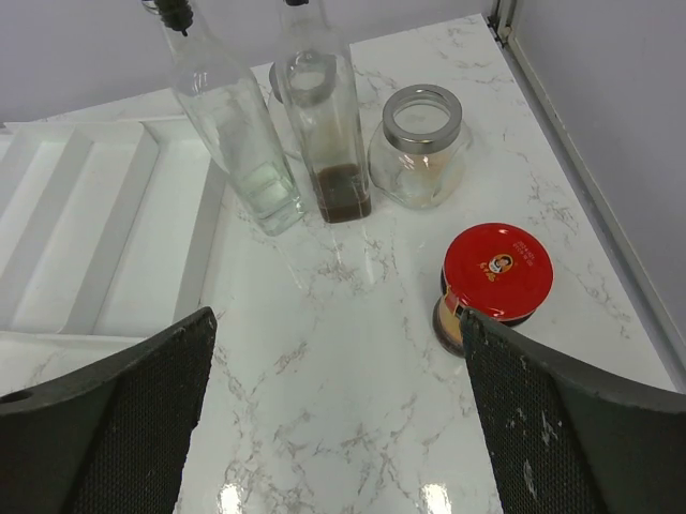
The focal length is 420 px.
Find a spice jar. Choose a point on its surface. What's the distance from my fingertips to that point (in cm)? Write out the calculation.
Where the fingertips would meet: pixel (335, 316), depth ≈ 14.9 cm
Spice jar: pixel (420, 144), depth ≈ 35.7 cm
Ahead = object depth - fingertip depth = 35.7 - 14.9 = 20.8 cm
Right of the fingertips ≈ 7.0 cm
Down from the fingertips ≈ -11.8 cm
Straight-line distance = √(ahead² + right² + down²) = √(20.8² + 7.0² + (-11.8)²) = 24.9 cm
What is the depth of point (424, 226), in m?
0.433
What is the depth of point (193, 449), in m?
0.368
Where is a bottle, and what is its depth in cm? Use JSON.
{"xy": [315, 74], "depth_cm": 28.6}
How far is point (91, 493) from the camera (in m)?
0.076
